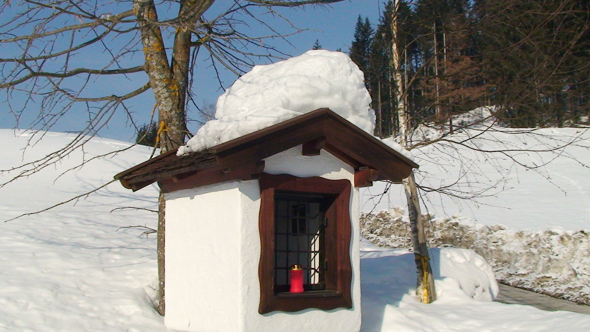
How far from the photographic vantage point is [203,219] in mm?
5578

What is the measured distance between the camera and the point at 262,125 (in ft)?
17.1

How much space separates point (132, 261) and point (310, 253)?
3824mm

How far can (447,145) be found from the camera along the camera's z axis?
28.3 feet

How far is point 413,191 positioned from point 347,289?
10.3 feet

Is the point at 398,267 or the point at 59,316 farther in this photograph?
the point at 398,267

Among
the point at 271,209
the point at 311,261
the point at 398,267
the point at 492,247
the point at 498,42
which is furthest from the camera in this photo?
the point at 492,247

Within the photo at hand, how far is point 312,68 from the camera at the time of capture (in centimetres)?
563

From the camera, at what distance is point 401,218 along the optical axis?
15429mm

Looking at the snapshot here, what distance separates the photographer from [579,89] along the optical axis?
31.7ft

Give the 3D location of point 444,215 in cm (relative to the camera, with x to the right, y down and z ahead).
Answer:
(410, 137, 1484)

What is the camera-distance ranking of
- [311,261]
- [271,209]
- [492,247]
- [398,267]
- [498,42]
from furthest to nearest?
[492,247] → [398,267] → [498,42] → [311,261] → [271,209]

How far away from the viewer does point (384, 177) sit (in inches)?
240

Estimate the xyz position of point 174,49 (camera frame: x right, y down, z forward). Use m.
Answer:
(-1.84, -1.78, 8.33)

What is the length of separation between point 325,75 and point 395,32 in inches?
132

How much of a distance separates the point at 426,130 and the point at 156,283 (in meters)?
4.83

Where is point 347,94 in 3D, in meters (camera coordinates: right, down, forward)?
(0.58, -0.77, 5.94)

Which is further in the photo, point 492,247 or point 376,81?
point 492,247

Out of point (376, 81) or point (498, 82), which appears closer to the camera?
point (498, 82)

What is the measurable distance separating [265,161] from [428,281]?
12.4 ft

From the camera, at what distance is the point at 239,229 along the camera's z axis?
16.7 feet

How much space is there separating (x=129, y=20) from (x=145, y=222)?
6228 millimetres

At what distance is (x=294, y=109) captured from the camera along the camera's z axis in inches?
216
